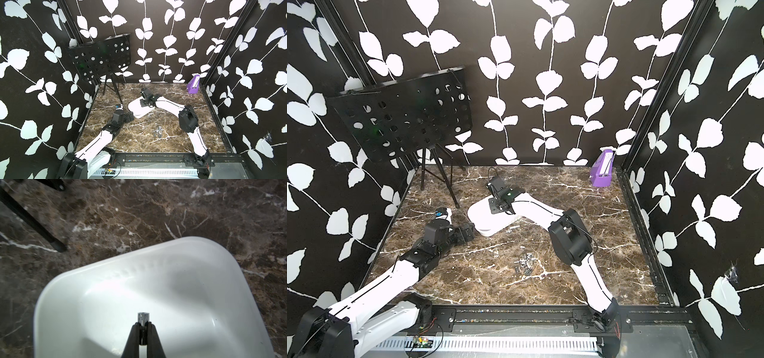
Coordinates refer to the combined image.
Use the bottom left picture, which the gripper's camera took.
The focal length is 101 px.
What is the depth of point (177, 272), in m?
0.172
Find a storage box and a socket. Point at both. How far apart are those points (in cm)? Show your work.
Storage box: at (108, 261), depth ≈ 13.7 cm
Socket: at (143, 317), depth ≈ 9.8 cm
Offset in the image plane ≈ 7.1 cm
Depth offset = 13.7 - 9.8 = 3.9 cm
Total distance = √(offset in the image plane² + depth offset²) = √(7.1² + 3.9²) = 8.1 cm
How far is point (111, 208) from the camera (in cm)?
21.5
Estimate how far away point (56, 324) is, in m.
0.135
